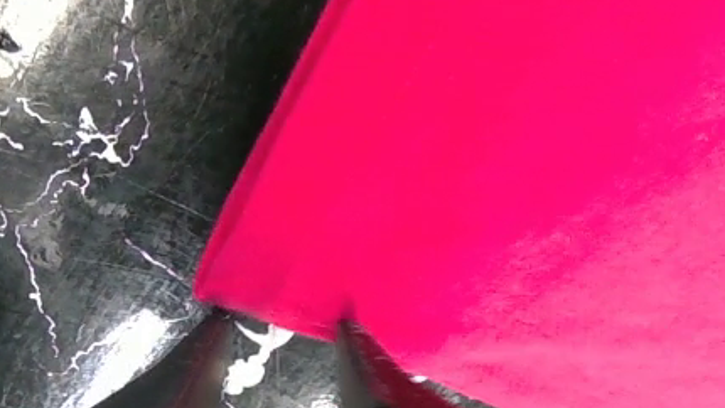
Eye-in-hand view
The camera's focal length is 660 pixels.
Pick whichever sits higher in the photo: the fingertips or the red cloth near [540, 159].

the red cloth near [540, 159]

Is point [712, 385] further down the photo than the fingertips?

yes

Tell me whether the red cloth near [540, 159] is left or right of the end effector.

right

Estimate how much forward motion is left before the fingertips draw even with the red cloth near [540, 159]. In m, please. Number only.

0.014

